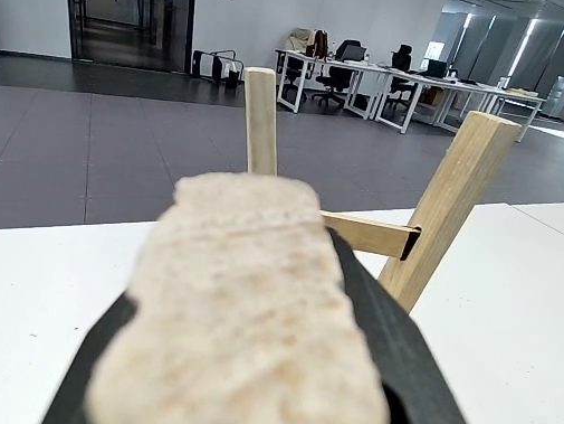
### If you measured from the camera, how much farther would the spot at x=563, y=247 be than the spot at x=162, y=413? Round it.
61 cm

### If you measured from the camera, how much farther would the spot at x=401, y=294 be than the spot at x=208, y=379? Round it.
14 cm

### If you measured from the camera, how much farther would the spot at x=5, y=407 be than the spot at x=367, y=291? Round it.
16 cm

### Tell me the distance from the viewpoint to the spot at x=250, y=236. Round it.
7 cm

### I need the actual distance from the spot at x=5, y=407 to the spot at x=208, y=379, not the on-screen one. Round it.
28 cm

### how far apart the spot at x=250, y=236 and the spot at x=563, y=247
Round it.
81 cm

